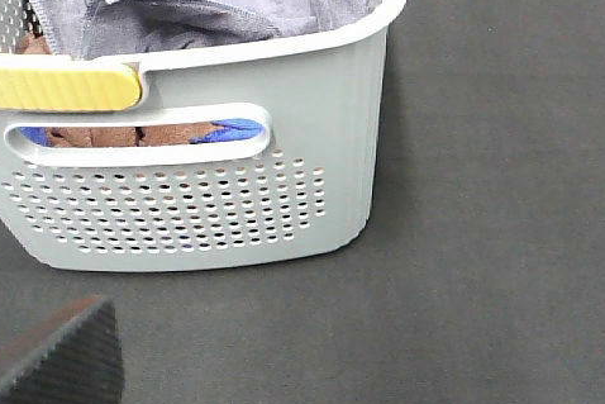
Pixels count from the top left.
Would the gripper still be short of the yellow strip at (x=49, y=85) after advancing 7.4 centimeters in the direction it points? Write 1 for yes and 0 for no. 1
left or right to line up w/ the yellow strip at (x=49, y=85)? Left
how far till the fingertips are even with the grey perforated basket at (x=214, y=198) 21.6 centimeters
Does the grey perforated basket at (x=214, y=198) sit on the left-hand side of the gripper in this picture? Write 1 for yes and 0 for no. 1
